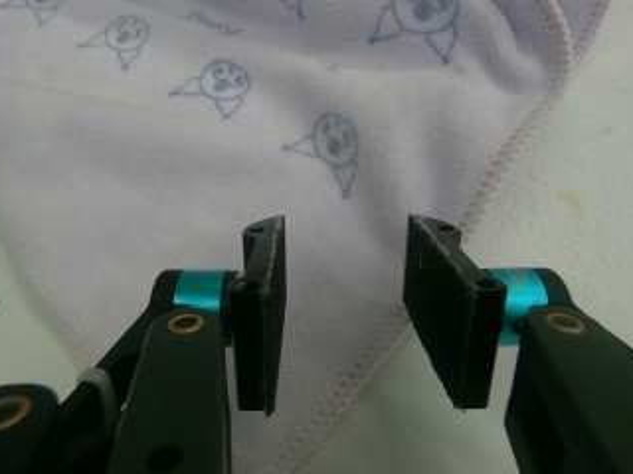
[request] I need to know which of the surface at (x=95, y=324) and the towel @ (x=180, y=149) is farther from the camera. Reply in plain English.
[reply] It would be the towel @ (x=180, y=149).
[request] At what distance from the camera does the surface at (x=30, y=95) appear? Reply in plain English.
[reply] I'd estimate 14.4 cm.
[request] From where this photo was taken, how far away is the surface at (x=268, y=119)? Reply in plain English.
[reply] Somewhere near 13.4 cm.
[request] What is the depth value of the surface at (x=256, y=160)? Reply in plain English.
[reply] Depth: 12.6 cm.
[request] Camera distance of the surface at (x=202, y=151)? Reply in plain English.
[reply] Looks like 12.9 cm.
